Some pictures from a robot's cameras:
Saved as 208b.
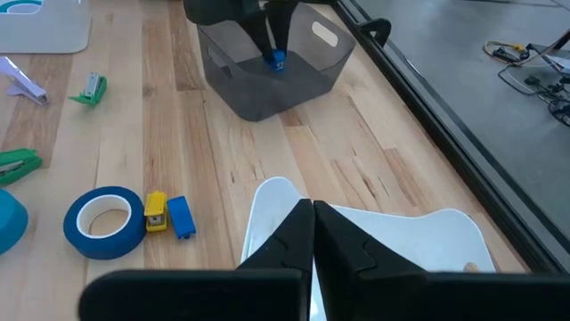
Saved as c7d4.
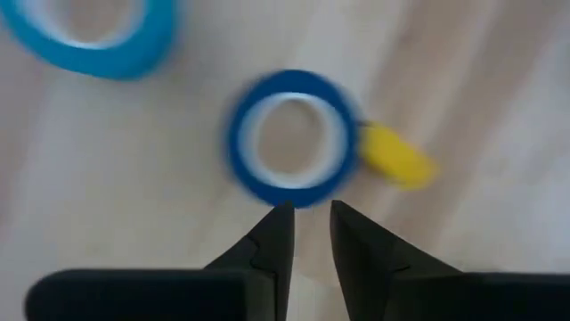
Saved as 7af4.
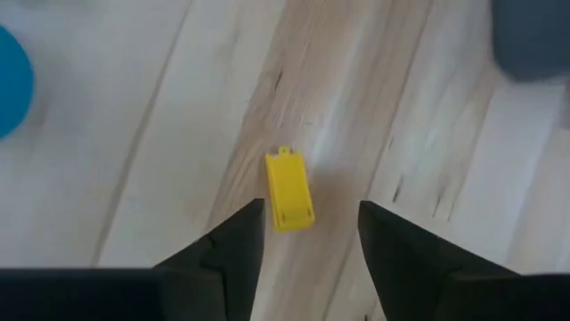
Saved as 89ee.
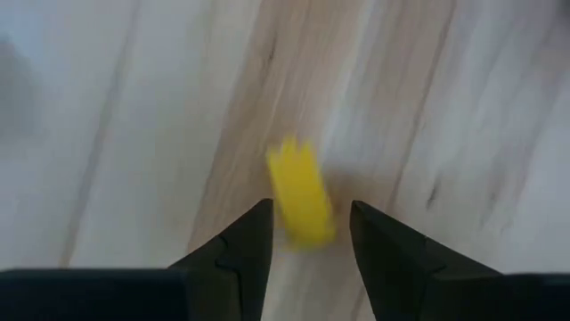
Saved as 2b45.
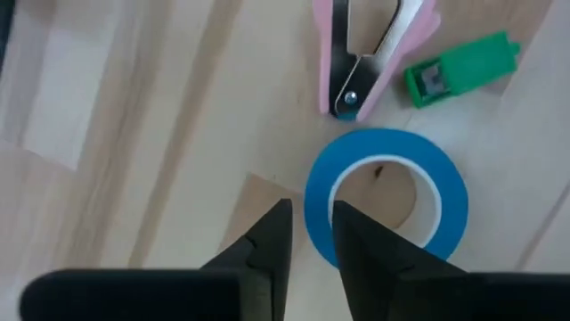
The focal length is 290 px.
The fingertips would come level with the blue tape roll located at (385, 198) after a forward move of 24 millimetres.
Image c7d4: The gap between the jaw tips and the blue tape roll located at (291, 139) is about 54 millimetres.
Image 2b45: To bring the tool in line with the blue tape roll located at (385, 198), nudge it right.
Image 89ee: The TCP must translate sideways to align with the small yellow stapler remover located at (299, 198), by 5 millimetres to the left.
